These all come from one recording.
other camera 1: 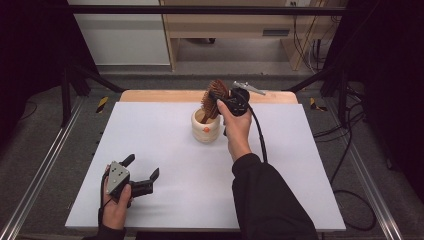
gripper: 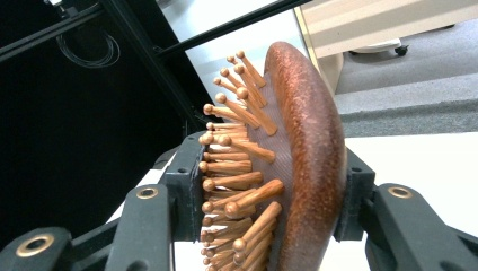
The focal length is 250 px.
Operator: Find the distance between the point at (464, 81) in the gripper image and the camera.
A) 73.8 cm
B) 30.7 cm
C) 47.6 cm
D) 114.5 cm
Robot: D
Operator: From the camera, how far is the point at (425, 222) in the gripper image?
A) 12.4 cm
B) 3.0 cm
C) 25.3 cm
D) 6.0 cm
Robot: D
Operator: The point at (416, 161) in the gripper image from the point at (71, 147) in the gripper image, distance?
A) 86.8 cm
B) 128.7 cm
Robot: B
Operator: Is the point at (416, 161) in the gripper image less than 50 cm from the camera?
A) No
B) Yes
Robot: B
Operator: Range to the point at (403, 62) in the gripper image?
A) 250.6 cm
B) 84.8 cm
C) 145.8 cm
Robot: C
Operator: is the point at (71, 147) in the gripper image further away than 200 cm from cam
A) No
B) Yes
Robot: A
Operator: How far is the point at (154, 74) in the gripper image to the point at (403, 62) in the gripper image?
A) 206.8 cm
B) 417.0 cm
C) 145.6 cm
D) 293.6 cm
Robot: C
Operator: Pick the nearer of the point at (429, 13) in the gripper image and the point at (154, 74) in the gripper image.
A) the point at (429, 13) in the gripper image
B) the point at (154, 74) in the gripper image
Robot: A
